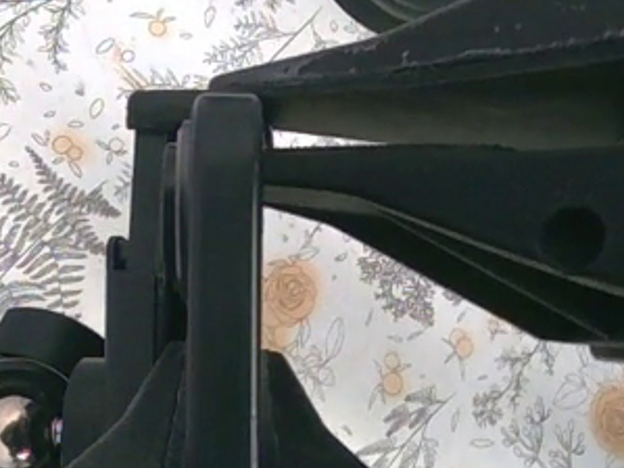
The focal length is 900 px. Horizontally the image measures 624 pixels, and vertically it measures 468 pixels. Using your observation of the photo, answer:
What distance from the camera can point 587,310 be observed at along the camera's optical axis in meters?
0.147

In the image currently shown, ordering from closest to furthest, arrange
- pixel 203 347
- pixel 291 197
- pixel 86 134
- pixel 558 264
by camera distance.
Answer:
pixel 203 347, pixel 558 264, pixel 291 197, pixel 86 134

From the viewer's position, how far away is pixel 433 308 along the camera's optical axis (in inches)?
18.02

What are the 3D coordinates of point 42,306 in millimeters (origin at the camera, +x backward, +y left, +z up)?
(-366, 113, -30)

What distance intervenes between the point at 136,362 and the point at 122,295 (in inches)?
0.48

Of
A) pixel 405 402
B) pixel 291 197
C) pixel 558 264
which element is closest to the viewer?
pixel 558 264

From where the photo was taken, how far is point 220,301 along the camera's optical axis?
92mm

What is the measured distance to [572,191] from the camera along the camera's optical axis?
0.116m

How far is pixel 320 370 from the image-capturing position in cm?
41.8

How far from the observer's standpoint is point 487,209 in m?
0.125

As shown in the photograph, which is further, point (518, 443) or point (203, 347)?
point (518, 443)

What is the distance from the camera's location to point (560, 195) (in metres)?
0.118

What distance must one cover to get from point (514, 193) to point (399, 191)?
19 mm

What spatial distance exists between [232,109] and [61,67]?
0.324m

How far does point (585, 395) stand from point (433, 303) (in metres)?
0.104

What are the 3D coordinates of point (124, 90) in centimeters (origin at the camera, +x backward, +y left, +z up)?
(-40.8, 8.7, 6.5)

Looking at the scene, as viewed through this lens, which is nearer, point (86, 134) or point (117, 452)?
point (117, 452)

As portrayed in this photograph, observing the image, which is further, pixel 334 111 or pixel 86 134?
pixel 86 134

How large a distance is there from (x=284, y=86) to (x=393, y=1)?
344 mm

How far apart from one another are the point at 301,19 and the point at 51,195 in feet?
0.549

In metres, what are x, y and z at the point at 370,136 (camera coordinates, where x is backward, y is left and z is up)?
(-0.169, -0.010, 0.018)

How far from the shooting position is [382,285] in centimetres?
44.7

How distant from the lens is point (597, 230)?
11.6 cm
